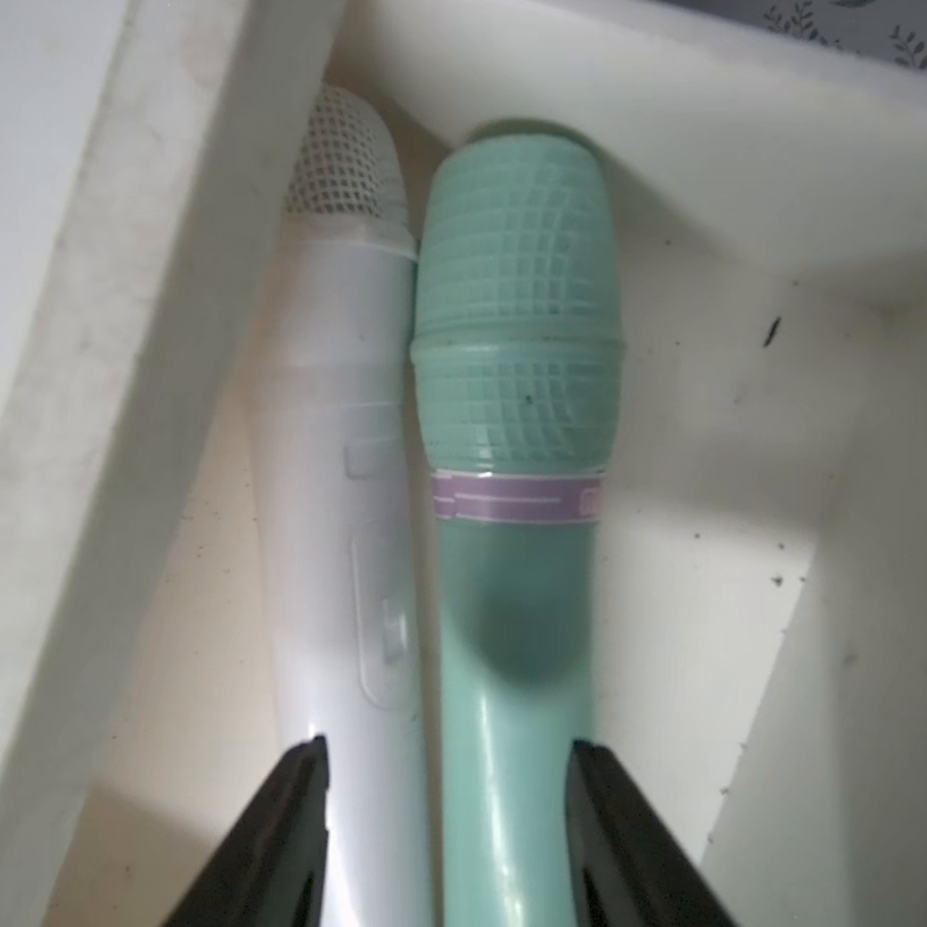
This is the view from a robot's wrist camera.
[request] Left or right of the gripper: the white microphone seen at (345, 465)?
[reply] left
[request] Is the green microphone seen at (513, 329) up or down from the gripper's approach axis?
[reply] up
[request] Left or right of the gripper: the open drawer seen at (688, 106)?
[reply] right
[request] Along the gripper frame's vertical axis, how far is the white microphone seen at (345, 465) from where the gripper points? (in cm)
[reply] up: 2.8
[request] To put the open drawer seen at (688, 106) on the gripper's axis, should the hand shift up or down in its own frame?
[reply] up
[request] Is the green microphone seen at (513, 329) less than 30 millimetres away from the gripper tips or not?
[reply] No.
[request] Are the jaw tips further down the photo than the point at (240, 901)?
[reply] No.
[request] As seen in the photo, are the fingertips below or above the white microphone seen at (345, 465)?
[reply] Below.
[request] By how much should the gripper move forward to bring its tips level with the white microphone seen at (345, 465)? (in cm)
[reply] 4.5
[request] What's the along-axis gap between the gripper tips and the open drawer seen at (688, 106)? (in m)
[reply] 0.050
